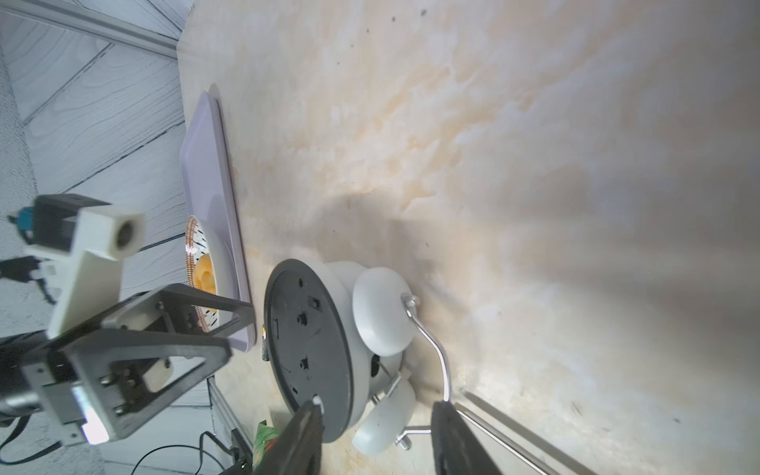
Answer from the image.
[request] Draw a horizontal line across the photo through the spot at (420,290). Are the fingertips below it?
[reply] Yes.
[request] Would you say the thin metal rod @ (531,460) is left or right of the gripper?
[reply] That's right.
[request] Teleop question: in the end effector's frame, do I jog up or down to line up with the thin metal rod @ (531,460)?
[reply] It's down in the gripper's frame.
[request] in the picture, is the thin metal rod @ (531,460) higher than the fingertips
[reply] No.
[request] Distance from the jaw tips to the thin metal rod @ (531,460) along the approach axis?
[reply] 1.4 cm more.
